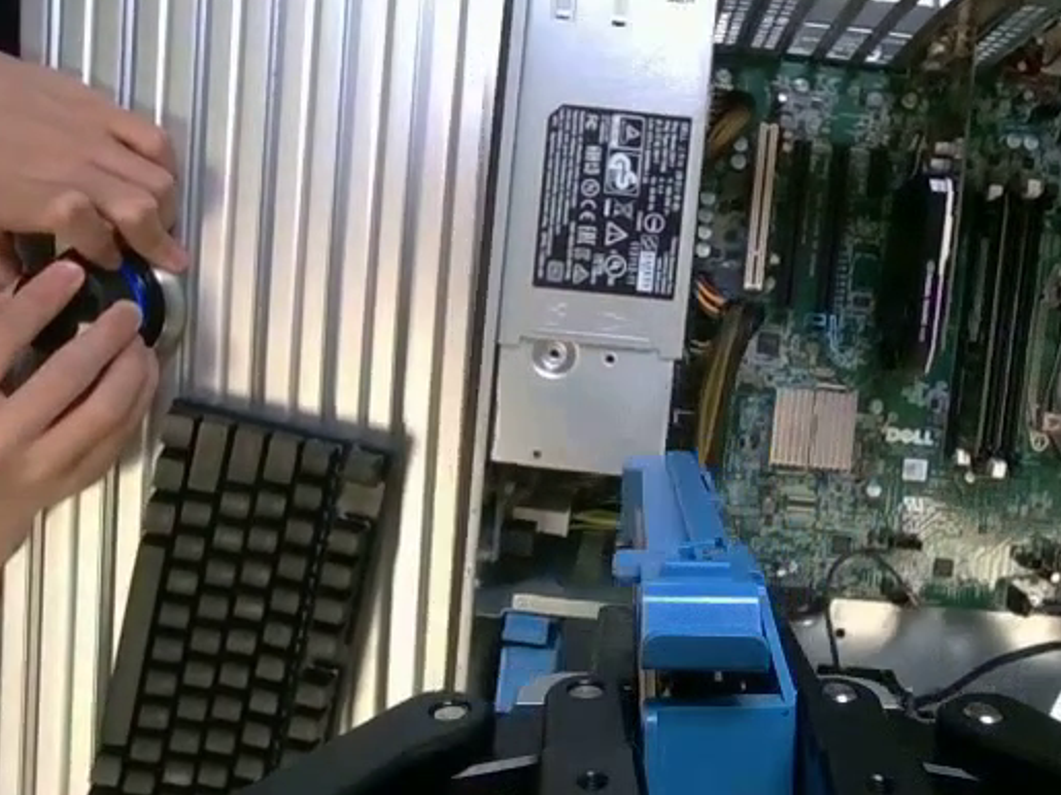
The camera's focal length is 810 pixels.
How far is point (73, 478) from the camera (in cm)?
43.7
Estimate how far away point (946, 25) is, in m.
0.367
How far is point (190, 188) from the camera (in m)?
0.456
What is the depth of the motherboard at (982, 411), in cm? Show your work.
True size ≈ 29.3 cm
Edge pixels: (972, 606), (1001, 72)
Size in the image = √((1001 - 972)² + (606 - 72)²) = 535 px
Distance = focal length · true size / size in the image = 810 · 29.3 / 535 = 44.4 cm
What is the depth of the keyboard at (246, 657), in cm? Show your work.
True size ≈ 12.1 cm
Edge pixels: (121, 632), (343, 678)
Size in the image = √((343 - 121)² + (678 - 632)²) = 227 px
Distance = focal length · true size / size in the image = 810 · 12.1 / 227 = 43.2 cm
